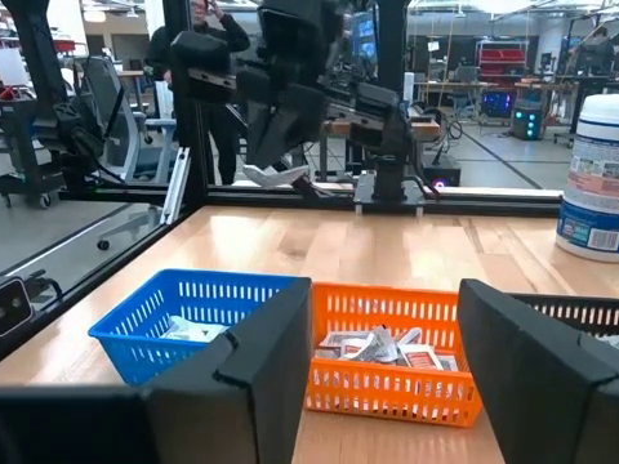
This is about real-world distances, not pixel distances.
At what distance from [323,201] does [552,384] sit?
715mm

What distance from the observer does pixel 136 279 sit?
54.8cm

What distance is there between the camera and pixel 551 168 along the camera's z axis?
111.86 inches

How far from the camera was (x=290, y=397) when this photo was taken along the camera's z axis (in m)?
0.08

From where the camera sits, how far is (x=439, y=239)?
639mm

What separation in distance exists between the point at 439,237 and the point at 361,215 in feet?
0.51

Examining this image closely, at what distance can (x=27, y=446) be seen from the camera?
39 millimetres

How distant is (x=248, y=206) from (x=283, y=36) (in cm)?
51.2

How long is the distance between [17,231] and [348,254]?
2732 millimetres

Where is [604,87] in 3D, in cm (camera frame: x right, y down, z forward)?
(249.4, -122.9, 335.5)

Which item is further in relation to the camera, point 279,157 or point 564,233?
point 564,233

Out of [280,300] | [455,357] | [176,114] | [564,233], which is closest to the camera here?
[280,300]

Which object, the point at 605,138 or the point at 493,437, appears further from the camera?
the point at 605,138

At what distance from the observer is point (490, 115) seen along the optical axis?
12.818 ft

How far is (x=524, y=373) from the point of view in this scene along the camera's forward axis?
0.234ft

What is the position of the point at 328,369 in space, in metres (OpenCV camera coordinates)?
(0.014, 0.099, 0.303)

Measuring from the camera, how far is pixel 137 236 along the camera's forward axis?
0.68 metres

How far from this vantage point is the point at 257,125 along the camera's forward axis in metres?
0.32

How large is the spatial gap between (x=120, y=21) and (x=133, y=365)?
461.0cm

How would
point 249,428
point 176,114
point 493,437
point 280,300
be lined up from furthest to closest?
1. point 176,114
2. point 493,437
3. point 280,300
4. point 249,428

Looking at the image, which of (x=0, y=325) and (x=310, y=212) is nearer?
(x=0, y=325)

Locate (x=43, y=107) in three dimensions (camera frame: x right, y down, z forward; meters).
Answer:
(-0.486, -0.228, 0.796)

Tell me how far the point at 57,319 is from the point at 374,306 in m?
0.34
